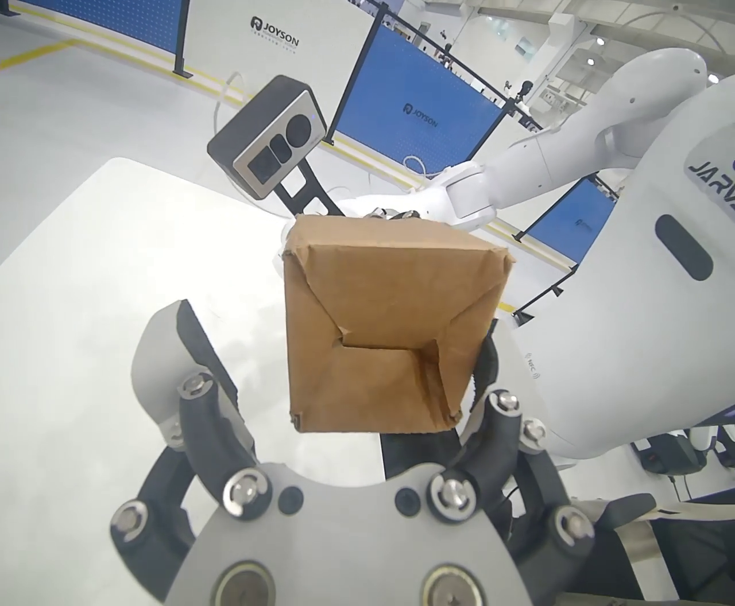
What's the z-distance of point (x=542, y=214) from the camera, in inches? Its depth is about 139.4 inches.
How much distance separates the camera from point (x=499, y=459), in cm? Its depth is about 6.7 centimeters.
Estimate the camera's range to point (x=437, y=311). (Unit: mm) Estimated at 104 millimeters.
